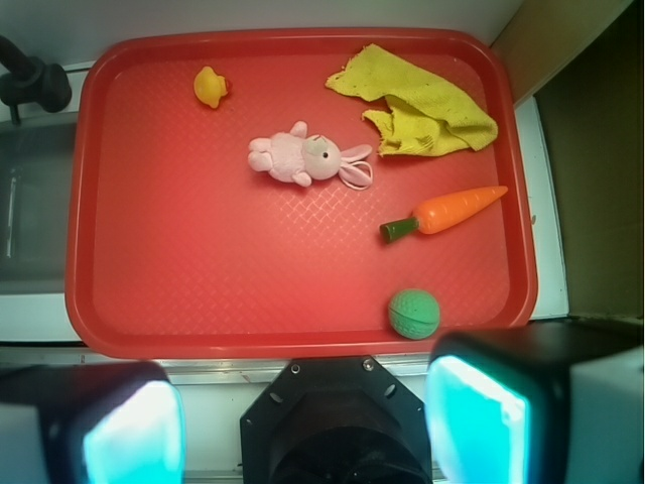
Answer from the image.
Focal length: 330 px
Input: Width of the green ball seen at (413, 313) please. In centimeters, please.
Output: 4.1 centimeters
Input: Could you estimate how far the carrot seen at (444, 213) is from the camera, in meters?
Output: 0.288 meters
